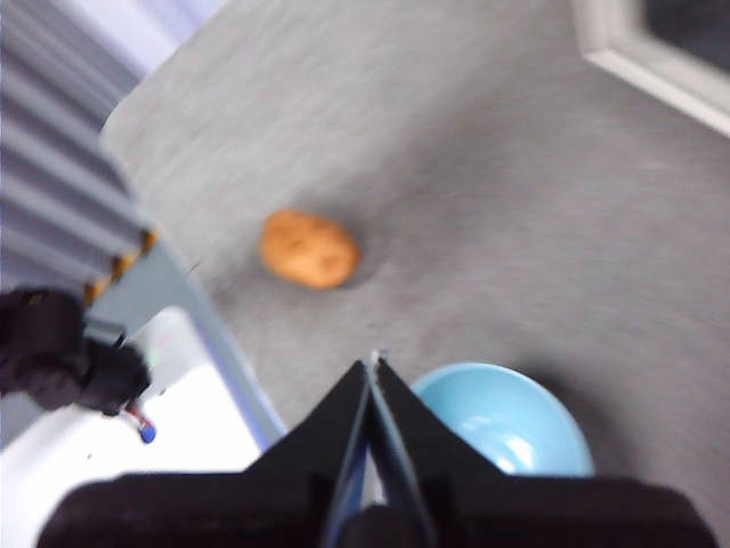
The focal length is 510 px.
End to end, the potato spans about 3.5 inches.
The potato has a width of 2.4 inches.
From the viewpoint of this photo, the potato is 16.6 inches away.
